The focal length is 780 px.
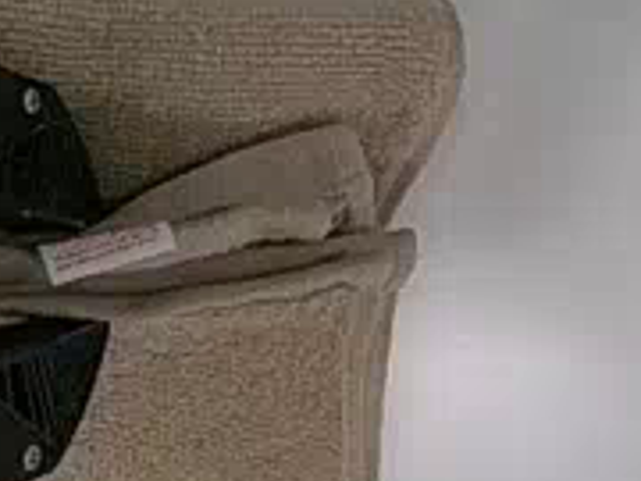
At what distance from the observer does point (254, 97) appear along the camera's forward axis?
22.1 cm

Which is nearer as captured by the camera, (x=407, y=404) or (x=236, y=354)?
(x=236, y=354)

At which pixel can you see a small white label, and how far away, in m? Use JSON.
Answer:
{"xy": [108, 254], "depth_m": 0.214}

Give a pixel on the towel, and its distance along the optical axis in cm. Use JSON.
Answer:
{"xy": [208, 440], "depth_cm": 24.8}

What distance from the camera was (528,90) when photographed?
0.884 ft

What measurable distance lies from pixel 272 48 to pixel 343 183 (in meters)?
0.04

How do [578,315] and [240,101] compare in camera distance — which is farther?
[578,315]

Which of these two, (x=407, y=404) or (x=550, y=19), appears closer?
(x=550, y=19)

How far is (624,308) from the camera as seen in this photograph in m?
0.33

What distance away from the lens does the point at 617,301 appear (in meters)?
0.33

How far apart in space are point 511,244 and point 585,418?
111mm

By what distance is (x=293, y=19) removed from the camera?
0.22 m

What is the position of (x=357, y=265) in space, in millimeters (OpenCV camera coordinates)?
(12, 8, 236)

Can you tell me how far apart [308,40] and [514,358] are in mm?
169

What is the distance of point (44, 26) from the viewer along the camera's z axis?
0.20 meters

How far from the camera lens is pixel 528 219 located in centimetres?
29.2

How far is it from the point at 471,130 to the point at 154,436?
0.15m

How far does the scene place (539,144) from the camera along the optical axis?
280 millimetres

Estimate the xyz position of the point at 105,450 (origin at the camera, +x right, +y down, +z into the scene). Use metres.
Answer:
(-0.066, 0.065, 0.238)
